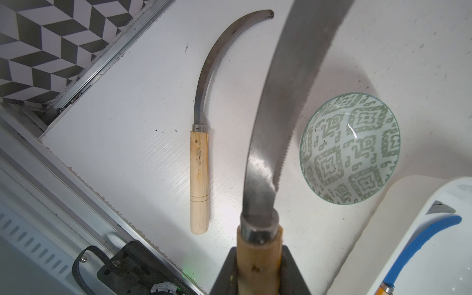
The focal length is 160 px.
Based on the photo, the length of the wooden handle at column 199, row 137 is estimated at 129 millimetres.
